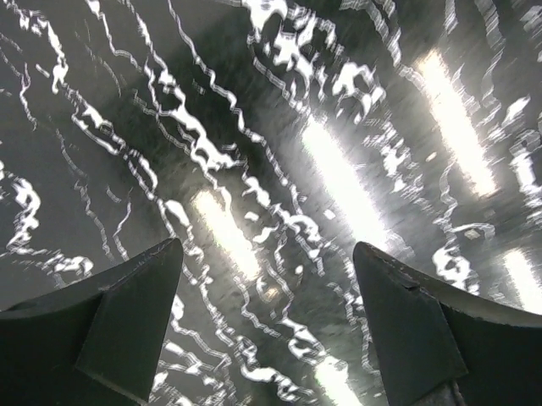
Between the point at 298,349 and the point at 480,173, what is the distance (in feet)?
0.79

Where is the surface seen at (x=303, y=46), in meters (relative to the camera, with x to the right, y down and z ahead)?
(0.025, -0.127, 0.259)

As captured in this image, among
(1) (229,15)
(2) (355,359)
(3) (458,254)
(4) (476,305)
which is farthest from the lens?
(2) (355,359)

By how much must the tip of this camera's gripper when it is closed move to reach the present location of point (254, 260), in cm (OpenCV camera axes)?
(-1.4, 3.0, 15.5)

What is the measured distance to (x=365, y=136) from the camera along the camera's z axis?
281 millimetres

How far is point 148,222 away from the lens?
28.8 centimetres

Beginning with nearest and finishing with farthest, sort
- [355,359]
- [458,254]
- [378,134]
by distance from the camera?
[378,134]
[458,254]
[355,359]

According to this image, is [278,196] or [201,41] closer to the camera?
[201,41]

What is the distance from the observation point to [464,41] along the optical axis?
0.27 m

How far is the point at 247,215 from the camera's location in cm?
29.3

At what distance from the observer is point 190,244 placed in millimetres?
296

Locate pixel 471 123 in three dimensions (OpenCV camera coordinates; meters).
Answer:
(0.173, -0.071, 0.284)

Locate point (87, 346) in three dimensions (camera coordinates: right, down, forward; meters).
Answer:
(-0.043, 0.033, 0.076)

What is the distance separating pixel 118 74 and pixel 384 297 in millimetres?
253

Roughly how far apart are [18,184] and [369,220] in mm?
304

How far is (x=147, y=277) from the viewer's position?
0.361ft

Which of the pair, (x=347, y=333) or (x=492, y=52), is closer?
(x=492, y=52)

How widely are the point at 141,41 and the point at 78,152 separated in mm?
103

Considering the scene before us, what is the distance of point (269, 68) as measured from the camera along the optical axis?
0.26 meters

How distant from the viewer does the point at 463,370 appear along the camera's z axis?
0.220 feet

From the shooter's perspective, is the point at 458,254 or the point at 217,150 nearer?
the point at 217,150

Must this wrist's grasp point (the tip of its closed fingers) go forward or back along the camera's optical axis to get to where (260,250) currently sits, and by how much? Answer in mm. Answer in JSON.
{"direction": "forward", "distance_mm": 153}

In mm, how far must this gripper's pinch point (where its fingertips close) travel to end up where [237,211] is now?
145

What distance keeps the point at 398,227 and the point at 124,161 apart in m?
0.25

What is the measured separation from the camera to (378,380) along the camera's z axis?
0.35 m

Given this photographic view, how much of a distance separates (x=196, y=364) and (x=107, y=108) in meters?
0.25

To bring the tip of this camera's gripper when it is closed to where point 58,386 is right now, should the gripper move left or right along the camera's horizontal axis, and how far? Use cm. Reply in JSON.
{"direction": "left", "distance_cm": 4.3}
